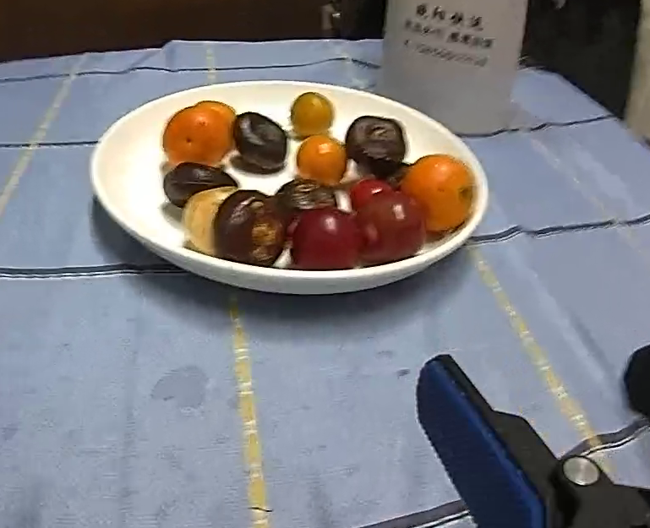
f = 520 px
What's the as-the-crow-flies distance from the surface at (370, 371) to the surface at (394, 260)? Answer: 6.2 cm
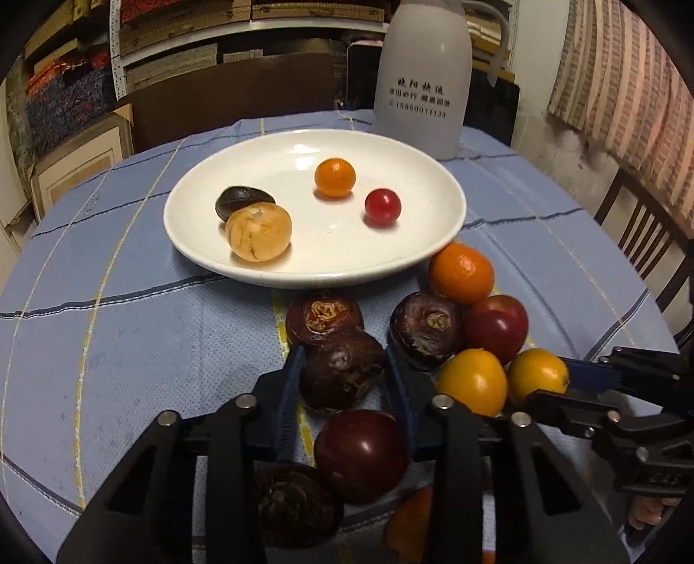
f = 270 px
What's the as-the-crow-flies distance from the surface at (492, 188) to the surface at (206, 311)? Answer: 35.3 cm
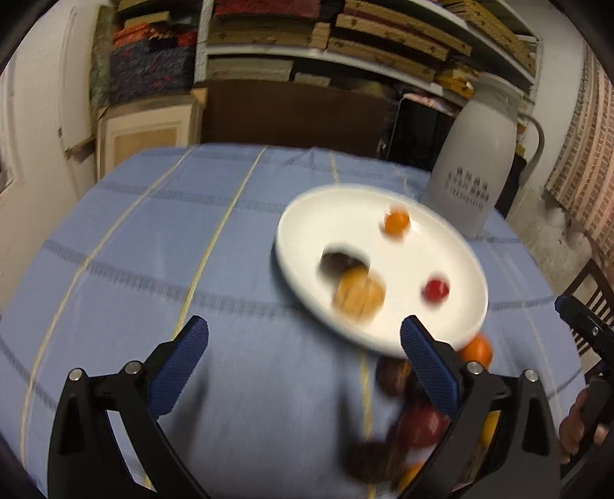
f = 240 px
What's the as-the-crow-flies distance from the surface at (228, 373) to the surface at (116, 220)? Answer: 26.8 cm
